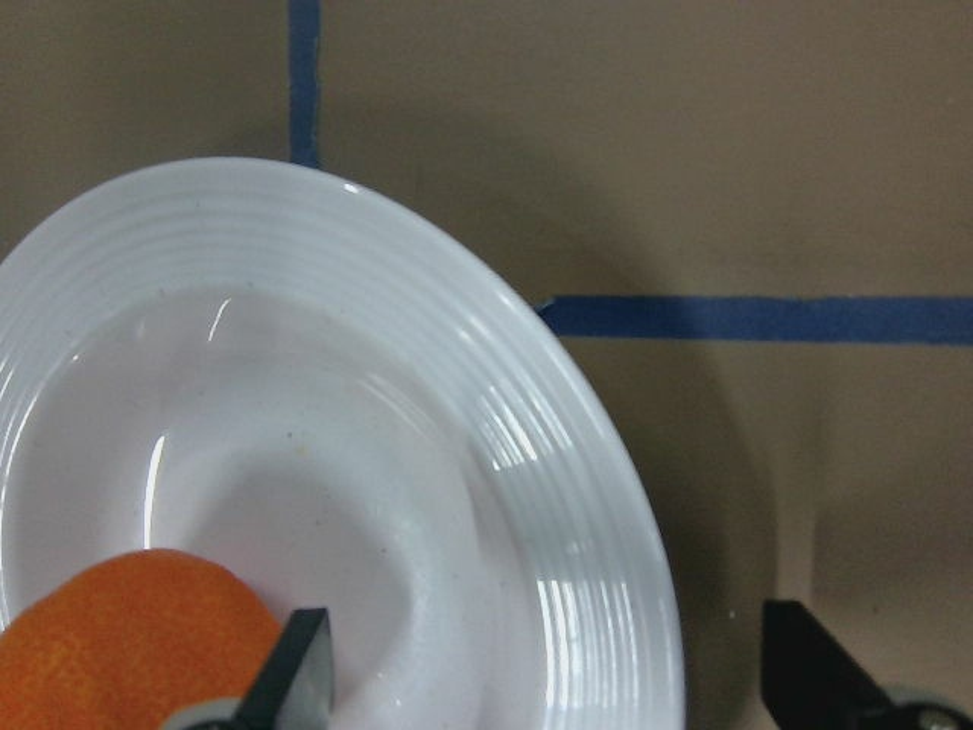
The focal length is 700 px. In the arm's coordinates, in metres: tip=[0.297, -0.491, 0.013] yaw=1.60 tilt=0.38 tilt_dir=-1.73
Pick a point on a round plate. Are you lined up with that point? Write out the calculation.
Round plate: at (265, 376)
Spot straight below the gripper: (543, 624)
Offset right in the image ≈ -0.074 m
Offset up in the image ≈ 0.056 m
Image right, in the arm's axes = (cos(yaw), sin(yaw)) = (cos(1.60), sin(1.60)) = (-0.029, 1.000)
Image up, in the arm's axes = (-sin(yaw), cos(yaw)) = (-1.000, -0.029)
Move = offset right · image right + offset up · image up = -0.074 · (-0.029, 1.000) + 0.056 · (-1.000, -0.029) = (-0.054, -0.076) m
New position = tip + move = (0.297, -0.491) + (-0.054, -0.076) = (0.243, -0.567) m
Distance to move = √((-0.054)² + (-0.076)²) = 0.093 m
Lined up (within 0.02 m)? 0.093 ≥ 0.02, so no
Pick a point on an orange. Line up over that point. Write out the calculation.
Orange: at (157, 631)
Spot straight below the gripper: (543, 624)
Offset right in the image ≈ -0.081 m
Offset up in the image ≈ 0.000 m
Image right, in the arm's axes = (cos(yaw), sin(yaw)) = (cos(1.60), sin(1.60)) = (-0.029, 1.000)
Image up, in the arm's axes = (-sin(yaw), cos(yaw)) = (-1.000, -0.029)
Move = offset right · image right + offset up · image up = -0.081 · (-0.029, 1.000) + 0.000 · (-1.000, -0.029) = (0.002, -0.081) m
New position = tip + move = (0.297, -0.491) + (0.002, -0.081) = (0.299, -0.572) m
Distance to move = √(0.002² + (-0.081)²) = 0.081 m
Already lined up (within 0.02 m)? 0.081 ≥ 0.02, so no
